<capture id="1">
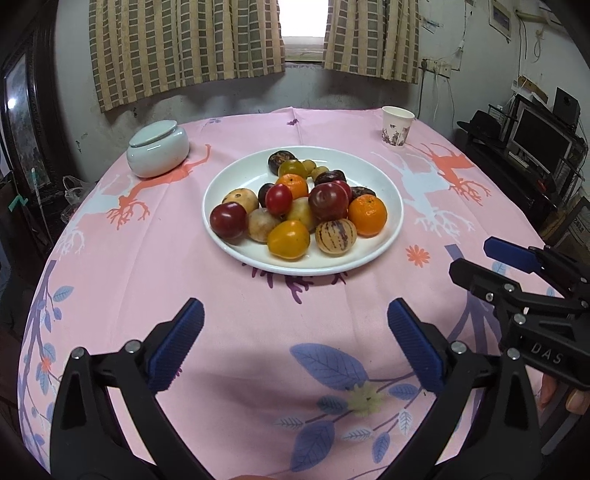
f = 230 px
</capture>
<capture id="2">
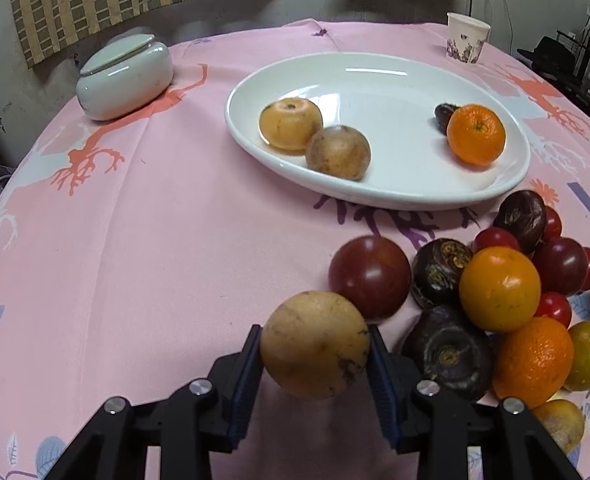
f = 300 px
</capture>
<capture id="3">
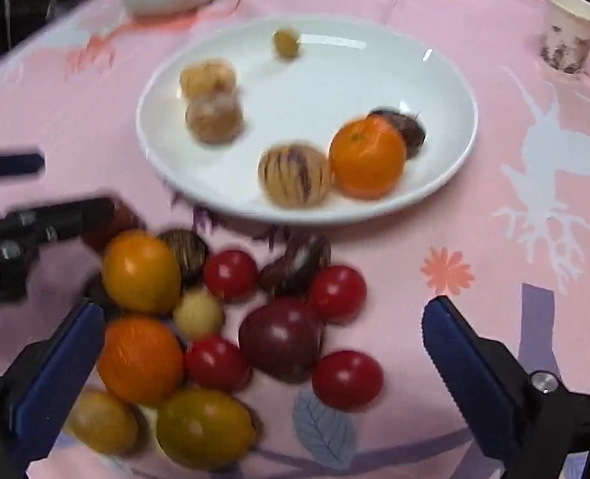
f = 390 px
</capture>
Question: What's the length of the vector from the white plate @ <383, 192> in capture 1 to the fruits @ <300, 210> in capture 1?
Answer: Approx. 13.9 cm.

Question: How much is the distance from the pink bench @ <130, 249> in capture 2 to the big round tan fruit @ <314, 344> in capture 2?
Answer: Approx. 14.2 cm.

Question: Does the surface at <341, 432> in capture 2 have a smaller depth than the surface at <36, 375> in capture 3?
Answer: No.

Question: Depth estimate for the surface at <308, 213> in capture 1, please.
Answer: Approx. 24.1 cm.

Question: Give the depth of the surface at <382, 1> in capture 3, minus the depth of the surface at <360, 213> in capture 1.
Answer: 17.3 cm.

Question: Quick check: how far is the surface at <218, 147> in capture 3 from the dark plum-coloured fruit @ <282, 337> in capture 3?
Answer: Approx. 16.0 cm.

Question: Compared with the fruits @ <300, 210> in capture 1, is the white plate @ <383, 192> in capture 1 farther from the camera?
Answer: Yes.

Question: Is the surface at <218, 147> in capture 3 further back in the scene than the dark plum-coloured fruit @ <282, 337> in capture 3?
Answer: Yes.

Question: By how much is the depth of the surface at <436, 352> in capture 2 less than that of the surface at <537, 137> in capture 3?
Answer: 16.7 cm.

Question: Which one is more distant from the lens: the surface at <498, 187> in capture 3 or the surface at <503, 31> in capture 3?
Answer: The surface at <503, 31> in capture 3.

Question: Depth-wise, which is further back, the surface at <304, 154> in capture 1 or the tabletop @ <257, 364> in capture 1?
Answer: The surface at <304, 154> in capture 1.

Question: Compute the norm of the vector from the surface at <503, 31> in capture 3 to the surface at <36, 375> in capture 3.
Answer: Approx. 51.8 cm.

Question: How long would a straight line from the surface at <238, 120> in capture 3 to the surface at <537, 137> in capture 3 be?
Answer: Approx. 24.6 cm.

